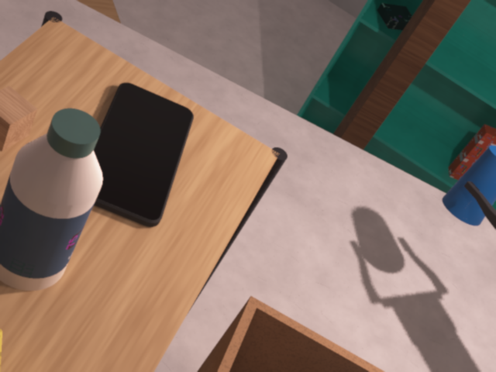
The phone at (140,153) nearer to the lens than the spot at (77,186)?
no
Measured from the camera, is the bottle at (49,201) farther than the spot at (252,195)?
no
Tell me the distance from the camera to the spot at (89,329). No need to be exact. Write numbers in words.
twenty-three inches
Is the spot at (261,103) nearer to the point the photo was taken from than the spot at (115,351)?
no
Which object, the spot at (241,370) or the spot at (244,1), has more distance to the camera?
the spot at (244,1)
